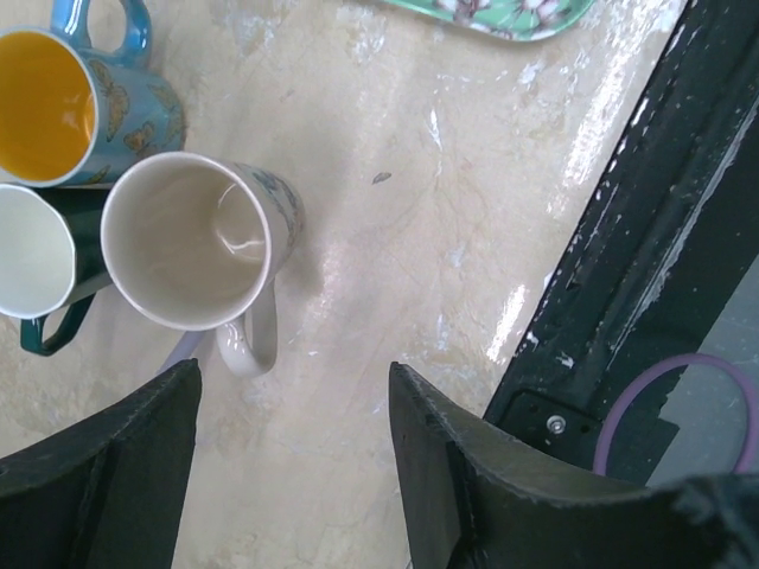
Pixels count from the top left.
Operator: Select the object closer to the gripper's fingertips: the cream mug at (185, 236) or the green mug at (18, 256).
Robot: The cream mug.
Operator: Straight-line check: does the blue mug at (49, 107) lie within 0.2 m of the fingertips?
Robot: No.
